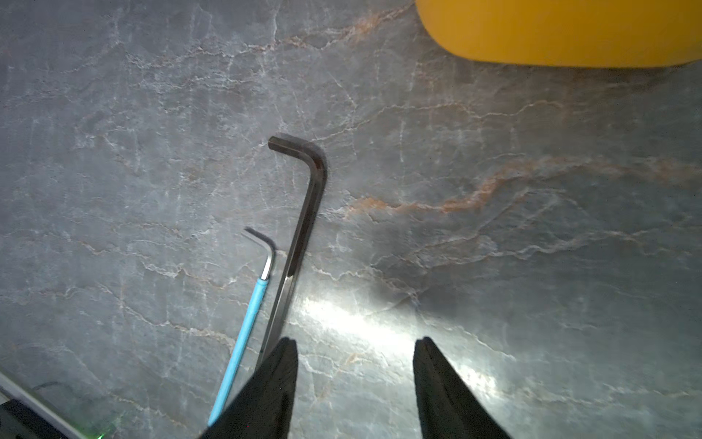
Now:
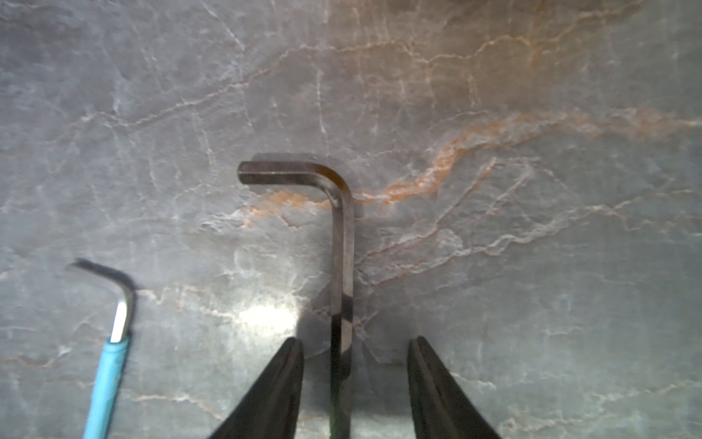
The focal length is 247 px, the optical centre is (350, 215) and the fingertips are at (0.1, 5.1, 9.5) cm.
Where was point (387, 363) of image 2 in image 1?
[432, 325]
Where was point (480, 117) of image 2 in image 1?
[518, 158]
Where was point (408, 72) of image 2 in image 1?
[465, 124]
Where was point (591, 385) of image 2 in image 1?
[602, 375]
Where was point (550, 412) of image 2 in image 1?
[562, 390]
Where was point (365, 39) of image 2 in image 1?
[436, 101]
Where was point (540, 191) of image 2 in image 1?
[564, 215]
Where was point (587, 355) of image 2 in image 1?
[599, 350]
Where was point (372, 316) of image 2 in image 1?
[424, 290]
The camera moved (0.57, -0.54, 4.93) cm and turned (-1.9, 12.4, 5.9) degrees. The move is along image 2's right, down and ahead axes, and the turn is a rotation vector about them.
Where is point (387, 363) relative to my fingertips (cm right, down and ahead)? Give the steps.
In image 1: (432, 325)
Lens distortion: small
Without the rotation = (432, 325) rotated by (1.9, -12.4, -5.9) degrees = (385, 304)
Shift in y = 304 - 363 = -59 px
Pixels from centre = 304 - 215 = 89 px
Depth = (focal length * move down - pixels from centre * move ahead) / shift = (247 * (-0.54) - 89 * 4.93) / (-59) = (-133.38 - 438.77) / (-59) = -572.15 / (-59) = 9.7 cm
Right of the camera ~ 1.4 cm
Down from the camera ~ 5.4 cm
Offset = (right, down, depth) - fingertips = (1.4, 5.4, 9.7) - (0.1, 5.1, 9.5) = (1.3, 0.3, 0.2) cm
Between the fingers? yes
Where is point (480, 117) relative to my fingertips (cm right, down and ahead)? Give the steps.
In image 1: (518, 158)
Lens distortion: small
Without the rotation = (518, 158) rotated by (1.9, -12.4, -5.9) degrees = (444, 143)
Shift in x = 444 - 480 = -36 px
Pixels from centre = 444 - 350 = 94 px
Depth = (focal length * move right - pixels from centre * move ahead) / shift = (247 * 0.57 - 94 * 4.93) / (-36) = (140.79 - 463.42) / (-36) = -322.63 / (-36) = 9.0 cm
Right of the camera ~ 4.7 cm
Down from the camera ~ -3.3 cm
Offset = (right, down, depth) - fingertips = (4.7, -3.3, 9.0) - (0.1, 5.1, 9.5) = (4.6, -8.4, -0.5) cm
Between the fingers? no
